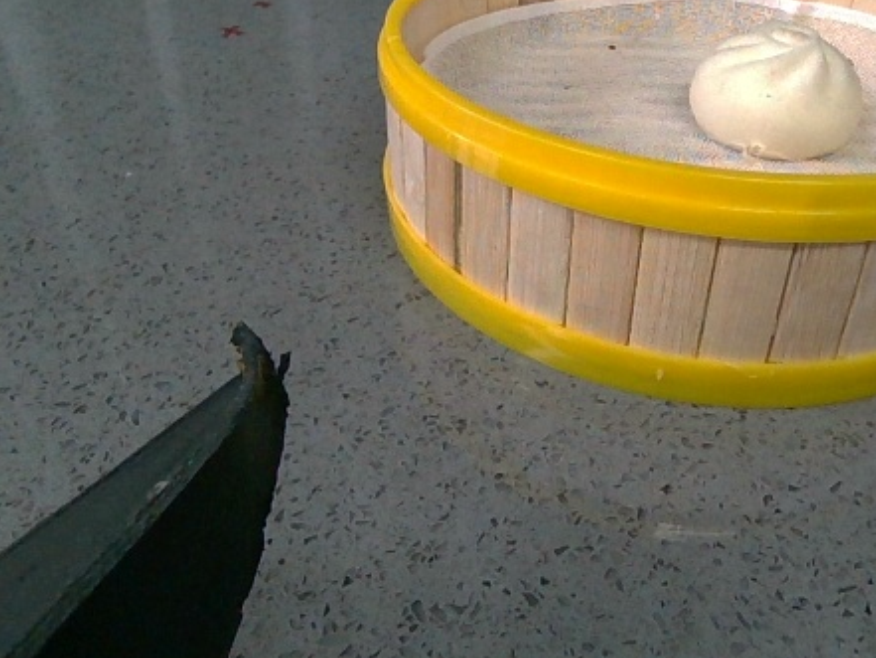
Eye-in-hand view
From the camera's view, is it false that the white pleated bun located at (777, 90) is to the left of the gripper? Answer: yes
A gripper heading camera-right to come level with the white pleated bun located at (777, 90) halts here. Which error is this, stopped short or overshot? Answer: stopped short
